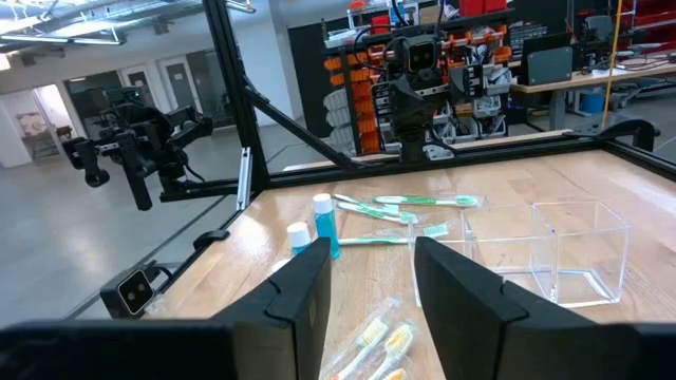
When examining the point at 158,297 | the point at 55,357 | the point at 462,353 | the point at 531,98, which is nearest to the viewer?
the point at 55,357

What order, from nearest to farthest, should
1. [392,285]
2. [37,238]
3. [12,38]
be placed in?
[392,285], [37,238], [12,38]

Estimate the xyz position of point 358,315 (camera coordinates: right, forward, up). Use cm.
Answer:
(1.9, 35.4, -12.9)

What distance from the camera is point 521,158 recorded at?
689 millimetres

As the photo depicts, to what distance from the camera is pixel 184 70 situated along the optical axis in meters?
4.969

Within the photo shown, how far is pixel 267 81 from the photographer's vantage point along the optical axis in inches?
214.47

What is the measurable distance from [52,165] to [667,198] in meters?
6.845

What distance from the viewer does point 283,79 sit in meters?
5.424

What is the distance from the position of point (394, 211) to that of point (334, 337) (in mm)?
268

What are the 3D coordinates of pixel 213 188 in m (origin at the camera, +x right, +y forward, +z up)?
(-0.315, 0.845, 0.007)

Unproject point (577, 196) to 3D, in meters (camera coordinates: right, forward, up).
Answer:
(0.353, 0.503, -0.009)

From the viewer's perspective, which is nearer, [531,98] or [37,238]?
[531,98]

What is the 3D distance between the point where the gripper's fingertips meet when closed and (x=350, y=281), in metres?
0.315

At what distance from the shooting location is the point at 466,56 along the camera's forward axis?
6.881 feet

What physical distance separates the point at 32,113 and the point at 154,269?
6069mm

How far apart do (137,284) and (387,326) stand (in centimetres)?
31.7

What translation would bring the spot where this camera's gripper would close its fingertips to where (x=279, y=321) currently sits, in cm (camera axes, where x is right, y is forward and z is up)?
(-2.1, -5.3, -0.3)

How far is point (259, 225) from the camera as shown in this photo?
0.616 m

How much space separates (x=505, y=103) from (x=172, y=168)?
206.0 centimetres

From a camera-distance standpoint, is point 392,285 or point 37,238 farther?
point 37,238

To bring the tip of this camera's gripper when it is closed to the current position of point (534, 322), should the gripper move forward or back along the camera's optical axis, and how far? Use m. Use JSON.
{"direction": "back", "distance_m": 0.053}

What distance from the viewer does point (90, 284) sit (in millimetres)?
2313

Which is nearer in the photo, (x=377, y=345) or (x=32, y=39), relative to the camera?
(x=377, y=345)

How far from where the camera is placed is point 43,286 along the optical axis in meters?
2.402

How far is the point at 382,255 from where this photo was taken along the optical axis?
450 mm

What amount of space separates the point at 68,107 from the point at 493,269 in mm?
6217

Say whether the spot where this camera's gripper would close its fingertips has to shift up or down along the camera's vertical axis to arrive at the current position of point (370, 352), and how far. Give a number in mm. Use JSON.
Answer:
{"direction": "down", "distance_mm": 126}
